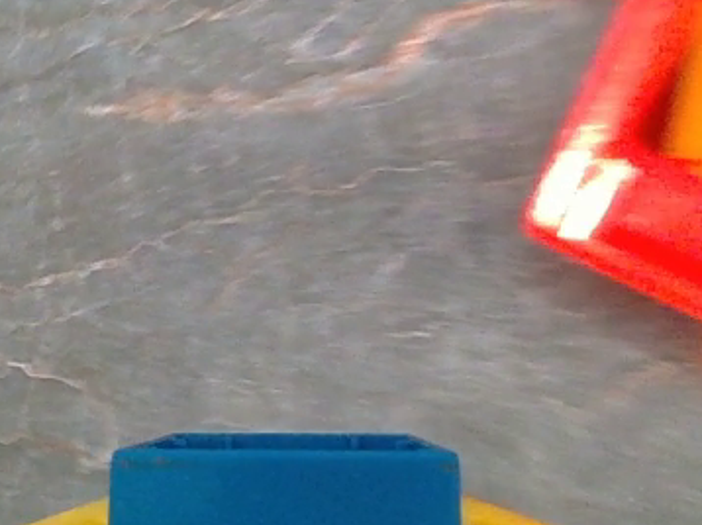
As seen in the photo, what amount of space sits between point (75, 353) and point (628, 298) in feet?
0.48

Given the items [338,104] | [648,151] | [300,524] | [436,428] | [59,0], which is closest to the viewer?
[300,524]

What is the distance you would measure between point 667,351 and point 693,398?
12 mm

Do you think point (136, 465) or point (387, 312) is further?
point (387, 312)

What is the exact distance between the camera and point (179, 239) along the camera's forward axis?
8.35 inches

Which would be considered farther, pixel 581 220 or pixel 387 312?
pixel 387 312

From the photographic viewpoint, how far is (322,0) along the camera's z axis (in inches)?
8.85

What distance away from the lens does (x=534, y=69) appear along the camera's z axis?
21.1cm

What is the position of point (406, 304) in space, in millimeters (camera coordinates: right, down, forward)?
(14, 11, 199)

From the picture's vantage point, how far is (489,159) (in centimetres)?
20.6

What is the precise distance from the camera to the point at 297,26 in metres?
0.22

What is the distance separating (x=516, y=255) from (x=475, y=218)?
0.01 metres

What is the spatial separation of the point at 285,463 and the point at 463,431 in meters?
0.13

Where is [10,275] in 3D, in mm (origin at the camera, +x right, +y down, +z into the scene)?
(-99, 4, 216)

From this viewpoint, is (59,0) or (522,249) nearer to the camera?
(522,249)

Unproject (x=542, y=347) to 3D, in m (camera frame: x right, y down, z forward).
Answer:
(0.046, 0.021, 0.192)

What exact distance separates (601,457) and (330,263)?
0.265 ft

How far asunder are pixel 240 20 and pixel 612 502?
0.540ft

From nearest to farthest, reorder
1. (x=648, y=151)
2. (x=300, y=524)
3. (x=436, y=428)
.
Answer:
(x=300, y=524) → (x=648, y=151) → (x=436, y=428)

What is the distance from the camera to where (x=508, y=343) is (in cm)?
19.4

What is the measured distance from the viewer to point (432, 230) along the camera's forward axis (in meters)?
0.20

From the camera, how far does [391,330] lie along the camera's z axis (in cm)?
19.8

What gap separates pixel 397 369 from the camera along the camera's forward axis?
0.20 m
